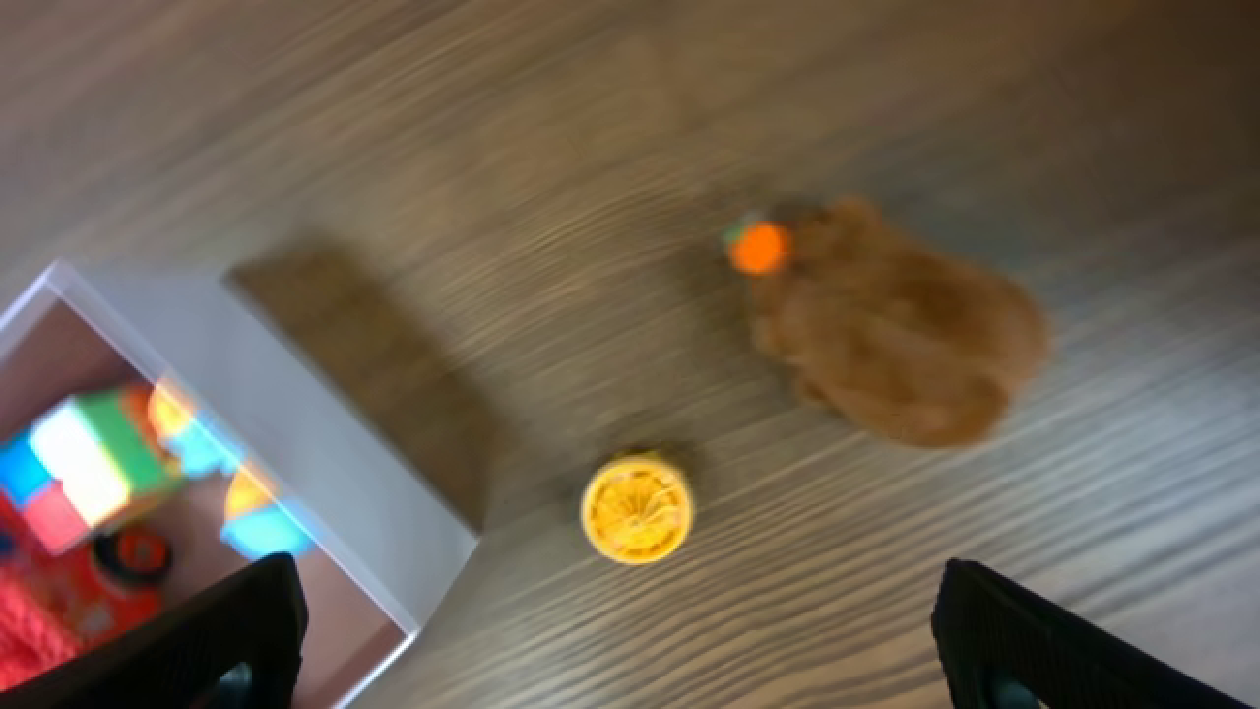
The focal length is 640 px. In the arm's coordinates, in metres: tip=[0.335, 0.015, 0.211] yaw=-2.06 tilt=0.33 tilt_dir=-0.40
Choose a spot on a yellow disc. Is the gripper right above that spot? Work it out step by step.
Yellow disc: pixel (636, 501)
Spot straight below the gripper: (638, 377)
Error right in the image ≈ 0.000 m
Error up in the image ≈ -0.055 m
Image right, in the arm's axes = (cos(yaw), sin(yaw)) = (cos(-2.06), sin(-2.06)) = (-0.470, -0.883)
Image up, in the arm's axes = (-sin(yaw), cos(yaw)) = (0.883, -0.470)
Move = error right · image right + error up · image up = 0.000 · (-0.470, -0.883) + (-0.055) · (0.883, -0.470) = (-0.049, 0.026) m
New position = tip + move = (0.335, 0.015) + (-0.049, 0.026) = (0.286, 0.041) m
Length of the move = √((-0.049)² + 0.026²) = 0.055 m
Lined up (within 0.02 m)? 0.055 ≥ 0.02, so no
